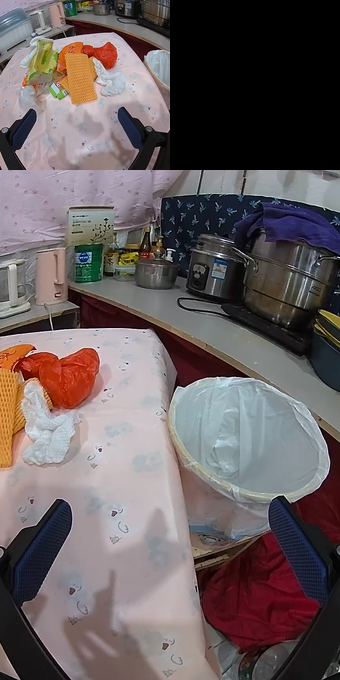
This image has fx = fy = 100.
**Please report the distance between the lens and the pink table seen at (76, 136). Measure in centimeters.**
Approximately 20.2 cm.

**The point at (81, 155) closer than the point at (57, 118)? Answer yes or no.**
Yes.

**What's the depth of the point at (79, 105) in this frame? Measure in centimeters.**
I'd estimate 25.6 cm.

**What is the depth value of the point at (119, 107)? Measure in centimeters.**
Estimated at 24.0 cm.

**Tell me the distance between the camera and the point at (123, 64). Measure in centimeters.**
The depth is 33.9 cm.

